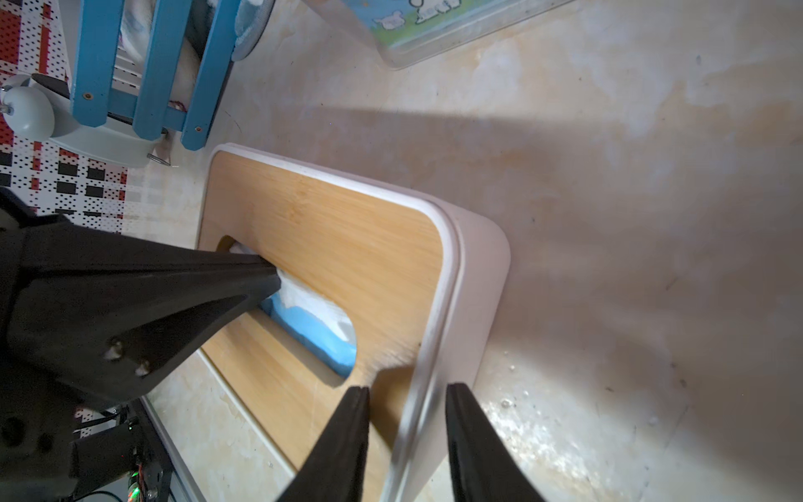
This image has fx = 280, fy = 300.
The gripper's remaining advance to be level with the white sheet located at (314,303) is 1.5 inches.
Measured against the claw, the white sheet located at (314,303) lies left.
